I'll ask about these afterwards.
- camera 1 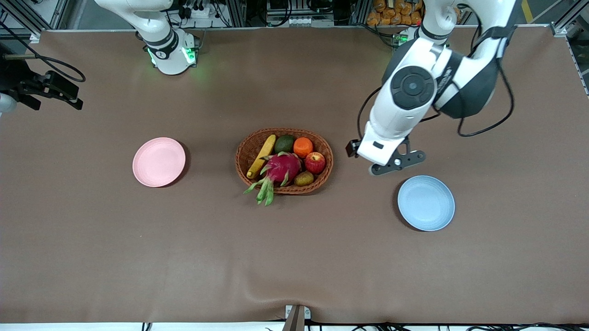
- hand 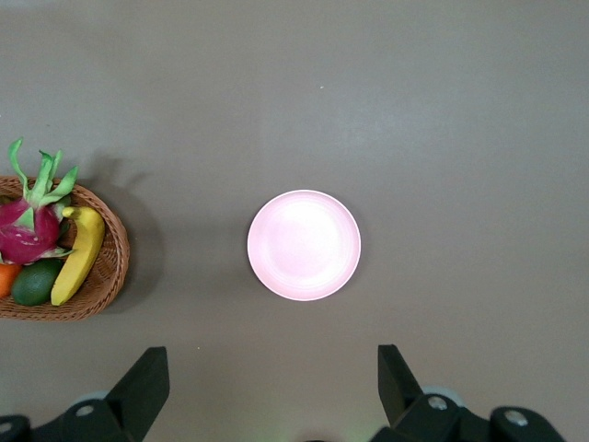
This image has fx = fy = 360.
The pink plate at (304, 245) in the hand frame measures 19.8 cm across.
